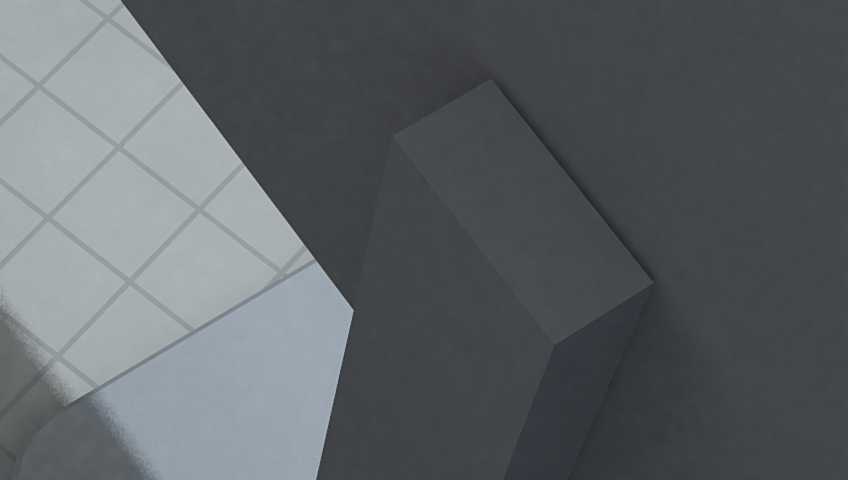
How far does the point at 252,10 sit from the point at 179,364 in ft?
0.603

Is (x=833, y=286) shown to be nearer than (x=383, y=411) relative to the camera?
Yes

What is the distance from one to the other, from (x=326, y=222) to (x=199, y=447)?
0.136 m

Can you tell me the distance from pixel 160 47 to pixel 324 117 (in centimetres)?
9.4

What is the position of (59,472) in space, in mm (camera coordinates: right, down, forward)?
(-106, 68, 809)

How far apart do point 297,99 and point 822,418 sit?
19.8cm

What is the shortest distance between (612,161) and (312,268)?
1.020 feet

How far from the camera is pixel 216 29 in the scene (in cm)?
70.1

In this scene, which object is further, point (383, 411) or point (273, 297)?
point (273, 297)

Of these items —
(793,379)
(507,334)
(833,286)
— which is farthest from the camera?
(507,334)

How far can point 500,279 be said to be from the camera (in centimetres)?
55.2

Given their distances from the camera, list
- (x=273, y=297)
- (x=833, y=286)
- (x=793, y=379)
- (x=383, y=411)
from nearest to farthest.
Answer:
(x=833, y=286), (x=793, y=379), (x=383, y=411), (x=273, y=297)

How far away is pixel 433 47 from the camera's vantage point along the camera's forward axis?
0.591 meters

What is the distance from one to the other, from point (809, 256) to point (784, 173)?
0.057 ft

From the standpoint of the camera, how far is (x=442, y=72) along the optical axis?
59.4 cm

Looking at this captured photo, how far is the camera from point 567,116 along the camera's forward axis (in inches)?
21.75

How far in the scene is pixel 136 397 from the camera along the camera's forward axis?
0.822 metres

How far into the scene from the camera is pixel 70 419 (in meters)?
0.816

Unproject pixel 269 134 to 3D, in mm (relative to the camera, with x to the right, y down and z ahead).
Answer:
(-39, -27, 707)

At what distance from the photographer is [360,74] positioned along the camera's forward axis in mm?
634

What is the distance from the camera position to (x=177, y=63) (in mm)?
741

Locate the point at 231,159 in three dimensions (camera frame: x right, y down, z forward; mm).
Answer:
(-60, -25, 872)
